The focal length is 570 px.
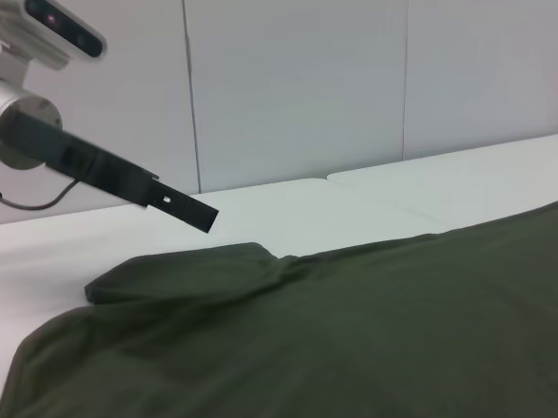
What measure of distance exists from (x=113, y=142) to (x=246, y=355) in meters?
0.497

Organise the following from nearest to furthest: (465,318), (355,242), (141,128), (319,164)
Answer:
(465,318) → (355,242) → (141,128) → (319,164)

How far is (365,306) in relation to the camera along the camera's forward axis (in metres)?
0.475

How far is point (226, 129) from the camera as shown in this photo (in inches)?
34.81

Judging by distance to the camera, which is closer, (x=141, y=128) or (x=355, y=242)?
(x=355, y=242)

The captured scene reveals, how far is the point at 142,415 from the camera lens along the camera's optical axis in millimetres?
349

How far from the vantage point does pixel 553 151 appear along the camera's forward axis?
1.052 metres

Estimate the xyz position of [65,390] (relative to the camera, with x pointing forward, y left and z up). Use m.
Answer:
(0.386, 0.140, -0.120)

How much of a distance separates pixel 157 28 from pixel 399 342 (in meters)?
0.572

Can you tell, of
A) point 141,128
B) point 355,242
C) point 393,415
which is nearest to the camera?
point 393,415

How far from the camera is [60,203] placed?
2.658 ft

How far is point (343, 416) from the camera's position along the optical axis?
338 mm

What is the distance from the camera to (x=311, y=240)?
658 mm

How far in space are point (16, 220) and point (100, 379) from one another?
1.546ft

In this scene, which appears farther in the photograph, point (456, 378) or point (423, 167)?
point (423, 167)

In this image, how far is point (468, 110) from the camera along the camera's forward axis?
1.094 meters

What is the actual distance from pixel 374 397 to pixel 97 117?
0.589 metres

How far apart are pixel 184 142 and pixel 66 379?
50.9 centimetres

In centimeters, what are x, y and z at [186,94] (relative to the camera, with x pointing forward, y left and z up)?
(84.1, 13.4, 16.7)

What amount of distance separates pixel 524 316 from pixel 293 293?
188 mm

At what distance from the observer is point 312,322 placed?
1.481ft

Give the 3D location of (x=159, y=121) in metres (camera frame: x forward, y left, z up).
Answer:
(0.835, 0.172, 0.127)

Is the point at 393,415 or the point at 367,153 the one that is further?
the point at 367,153
